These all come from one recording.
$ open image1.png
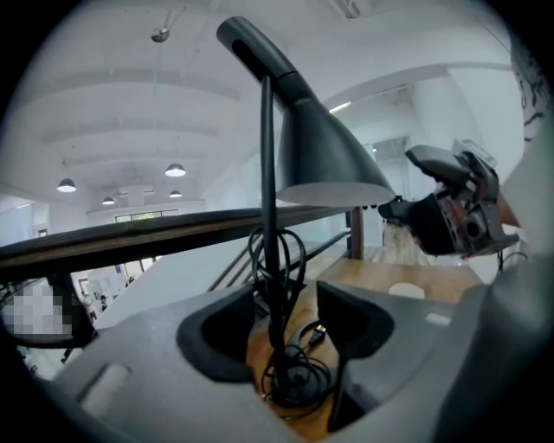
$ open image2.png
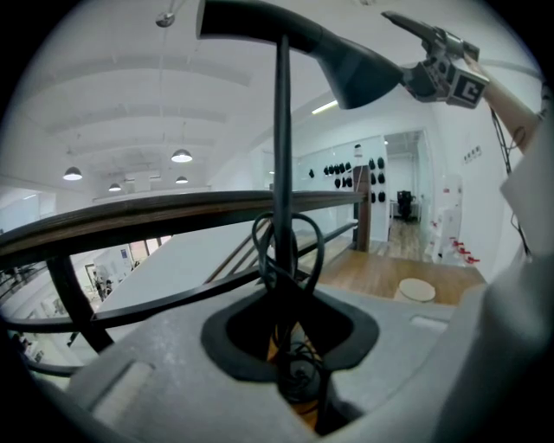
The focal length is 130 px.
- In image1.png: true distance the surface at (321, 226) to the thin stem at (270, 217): 3.91 m
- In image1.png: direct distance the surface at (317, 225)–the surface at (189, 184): 6.30 m
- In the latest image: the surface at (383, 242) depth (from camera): 2.70 m
